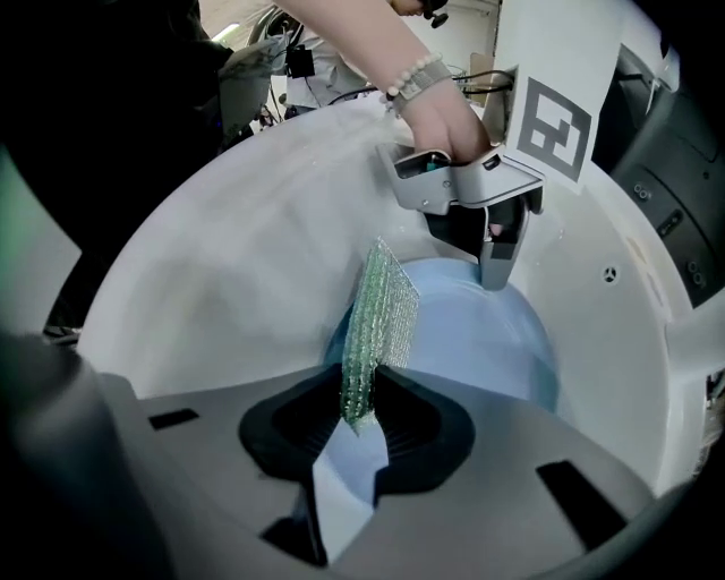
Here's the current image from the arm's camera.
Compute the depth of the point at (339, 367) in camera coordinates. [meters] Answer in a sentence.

It's roughly 0.096 m from the lens.

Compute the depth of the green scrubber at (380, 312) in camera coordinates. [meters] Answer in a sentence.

It's roughly 0.112 m from the lens.

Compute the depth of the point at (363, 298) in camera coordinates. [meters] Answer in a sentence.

It's roughly 0.114 m from the lens.

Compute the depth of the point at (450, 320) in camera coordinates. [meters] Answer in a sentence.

It's roughly 0.174 m from the lens.

